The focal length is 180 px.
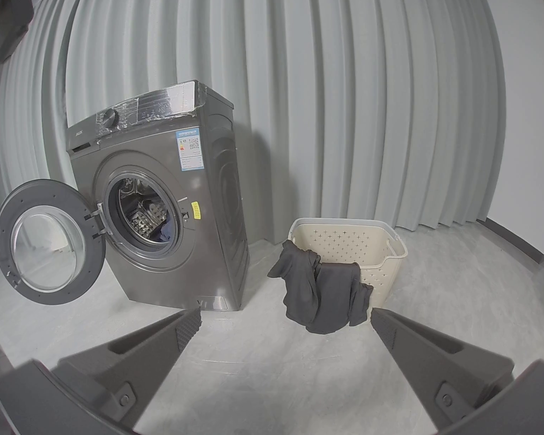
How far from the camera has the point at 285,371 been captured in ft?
1.628

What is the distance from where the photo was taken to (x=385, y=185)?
107.5 cm

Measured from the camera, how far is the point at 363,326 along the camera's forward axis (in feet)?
2.004

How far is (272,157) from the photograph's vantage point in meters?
0.973

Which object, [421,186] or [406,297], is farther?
[421,186]

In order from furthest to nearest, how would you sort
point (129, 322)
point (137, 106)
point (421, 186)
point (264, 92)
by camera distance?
point (421, 186), point (264, 92), point (129, 322), point (137, 106)

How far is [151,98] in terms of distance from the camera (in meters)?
0.398

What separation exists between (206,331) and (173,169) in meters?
0.618

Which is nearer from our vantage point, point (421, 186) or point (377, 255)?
point (377, 255)

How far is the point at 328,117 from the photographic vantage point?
0.927 metres

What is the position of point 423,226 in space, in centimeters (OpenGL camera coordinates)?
(126.2, -8.0, -125.6)

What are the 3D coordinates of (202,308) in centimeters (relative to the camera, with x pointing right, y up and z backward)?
(-30.1, -39.0, -72.4)

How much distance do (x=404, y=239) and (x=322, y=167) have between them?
31.42 inches

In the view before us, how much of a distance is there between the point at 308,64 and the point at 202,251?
3.309ft

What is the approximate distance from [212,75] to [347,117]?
2.569ft

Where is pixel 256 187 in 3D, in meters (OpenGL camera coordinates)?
(-0.096, 0.183, -1.117)

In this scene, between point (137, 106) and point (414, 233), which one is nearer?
point (137, 106)

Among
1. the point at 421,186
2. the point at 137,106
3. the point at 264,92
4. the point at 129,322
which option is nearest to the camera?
the point at 137,106

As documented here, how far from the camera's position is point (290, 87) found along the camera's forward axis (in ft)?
2.903

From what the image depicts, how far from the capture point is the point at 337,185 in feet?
3.452

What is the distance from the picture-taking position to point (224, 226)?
0.614 metres

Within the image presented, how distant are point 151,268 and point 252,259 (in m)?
0.572

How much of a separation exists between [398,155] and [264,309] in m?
1.154
